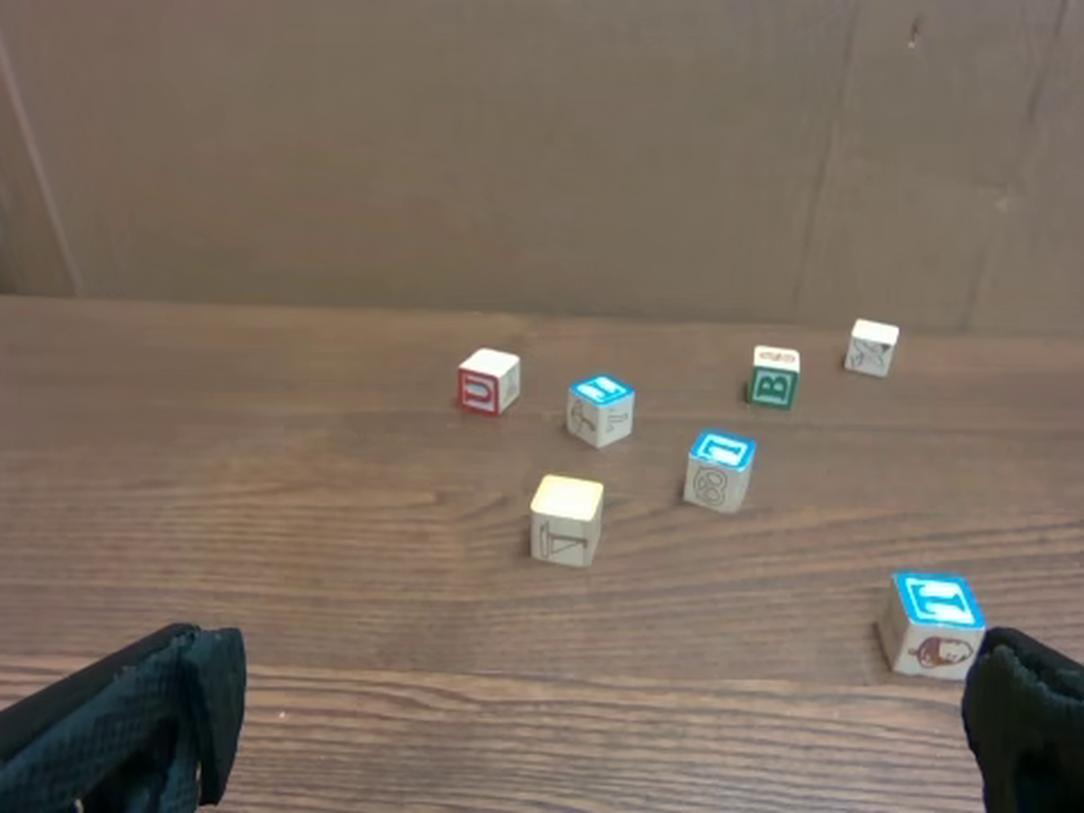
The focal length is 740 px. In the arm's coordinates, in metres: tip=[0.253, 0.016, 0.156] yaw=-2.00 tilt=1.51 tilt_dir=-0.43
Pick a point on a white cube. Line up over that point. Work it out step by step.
White cube: pixel (601, 396)
Where the gripper would land: below the image
Error right in the image ≈ 0.022 m
Error up in the image ≈ 0.318 m
Image right, in the arm's axes = (cos(yaw), sin(yaw)) = (cos(-2.00), sin(-2.00)) = (-0.416, -0.909)
Image up, in the arm's axes = (-sin(yaw), cos(yaw)) = (0.909, -0.416)
Move = error right * image right + error up * image up = 0.022 * (-0.416, -0.909) + 0.318 * (0.909, -0.416) = (0.280, -0.152) m
Goal = tip + move = (0.253, 0.016) + (0.280, -0.152) = (0.533, -0.136) m
Length of the move = sqrt(0.280^2 + (-0.152)^2) = 0.319 m
Lined up before moving (within 0.02 m)? 0.319 >= 0.02, so no
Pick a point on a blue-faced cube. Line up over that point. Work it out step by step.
Blue-faced cube: pixel (931, 619)
Where the gripper would land: below the image
Error right in the image ≈ 0.150 m
Error up in the image ≈ 0.147 m
Image right, in the arm's axes = (cos(yaw), sin(yaw)) = (cos(-2.00), sin(-2.00)) = (-0.416, -0.909)
Image up, in the arm's axes = (-sin(yaw), cos(yaw)) = (0.909, -0.416)
Move = error right * image right + error up * image up = 0.150 * (-0.416, -0.909) + 0.147 * (0.909, -0.416) = (0.071, -0.198) m
Goal = tip + move = (0.253, 0.016) + (0.071, -0.198) = (0.324, -0.182) m
Length of the move = sqrt(0.071^2 + (-0.198)^2) = 0.210 m
Lined up before moving (within 0.02 m)? 0.210 >= 0.02, so no
